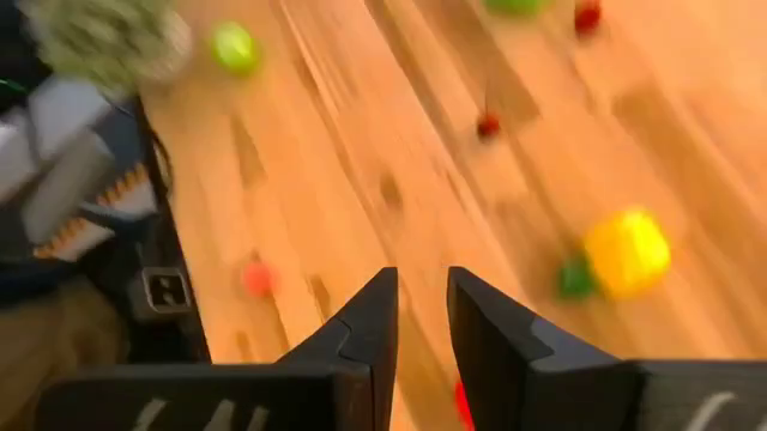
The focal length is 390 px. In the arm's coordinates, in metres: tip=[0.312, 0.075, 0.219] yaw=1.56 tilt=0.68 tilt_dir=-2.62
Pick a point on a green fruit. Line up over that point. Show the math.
Green fruit: pixel (235, 47)
Going straight down, the gripper lands at: (507, 295)
Error right in the image ≈ -0.277 m
Error up in the image ≈ 0.277 m
Image right, in the arm's axes = (cos(yaw), sin(yaw)) = (cos(1.56), sin(1.56)) = (0.011, 1.000)
Image up, in the arm's axes = (-sin(yaw), cos(yaw)) = (-1.000, 0.011)
Move = error right · image right + error up · image up = -0.277 · (0.011, 1.000) + 0.277 · (-1.000, 0.011) = (-0.280, -0.274) m
New position = tip + move = (0.312, 0.075) + (-0.280, -0.274) = (0.032, -0.199) m
Length of the move = √((-0.280)² + (-0.274)²) = 0.392 m
Lined up before the move (within 0.02 m)? 0.392 ≥ 0.02, so no
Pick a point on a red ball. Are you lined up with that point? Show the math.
Red ball: pixel (590, 19)
Going straight down, the gripper lands at: (507, 295)
Error right in the image ≈ 0.082 m
Error up in the image ≈ 0.225 m
Image right, in the arm's axes = (cos(yaw), sin(yaw)) = (cos(1.56), sin(1.56)) = (0.011, 1.000)
Image up, in the arm's axes = (-sin(yaw), cos(yaw)) = (-1.000, 0.011)
Move = error right · image right + error up · image up = 0.082 · (0.011, 1.000) + 0.225 · (-1.000, 0.011) = (-0.224, 0.084) m
New position = tip + move = (0.312, 0.075) + (-0.224, 0.084) = (0.088, 0.159) m
Length of the move = √((-0.224)² + 0.084²) = 0.239 m
Lined up (within 0.02 m)? 0.239 ≥ 0.02, so no
